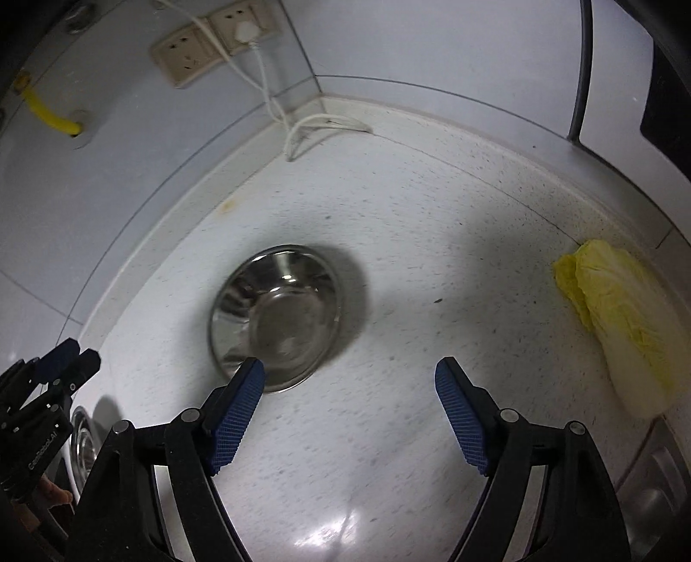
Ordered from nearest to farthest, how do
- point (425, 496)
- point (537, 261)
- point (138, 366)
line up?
1. point (425, 496)
2. point (537, 261)
3. point (138, 366)

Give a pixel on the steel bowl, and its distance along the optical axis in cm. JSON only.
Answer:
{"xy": [276, 317], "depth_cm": 23.6}

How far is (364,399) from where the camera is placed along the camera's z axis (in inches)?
7.08

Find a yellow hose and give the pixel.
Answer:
[45, 113]

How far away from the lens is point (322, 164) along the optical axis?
0.329m

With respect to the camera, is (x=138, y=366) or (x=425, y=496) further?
(x=138, y=366)

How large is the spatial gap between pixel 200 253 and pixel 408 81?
0.345 meters

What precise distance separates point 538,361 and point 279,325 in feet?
0.714

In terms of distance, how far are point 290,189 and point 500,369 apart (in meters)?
0.306

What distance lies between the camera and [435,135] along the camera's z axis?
255 millimetres

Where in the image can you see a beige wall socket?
[188, 58]

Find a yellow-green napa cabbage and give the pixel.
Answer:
[622, 324]

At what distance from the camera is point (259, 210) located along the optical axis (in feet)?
1.053

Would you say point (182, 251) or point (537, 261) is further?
point (182, 251)

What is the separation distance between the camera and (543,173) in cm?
17.7

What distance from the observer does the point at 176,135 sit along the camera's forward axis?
0.796 ft

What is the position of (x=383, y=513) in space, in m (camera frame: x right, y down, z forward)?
(0.025, 0.157, 0.134)

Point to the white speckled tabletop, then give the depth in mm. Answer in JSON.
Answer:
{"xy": [432, 242], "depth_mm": 225}

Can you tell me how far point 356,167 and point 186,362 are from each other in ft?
0.998

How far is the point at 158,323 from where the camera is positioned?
29.3 centimetres

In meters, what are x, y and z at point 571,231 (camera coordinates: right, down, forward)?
(0.217, -0.055, 0.183)

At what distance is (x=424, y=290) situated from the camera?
0.679ft
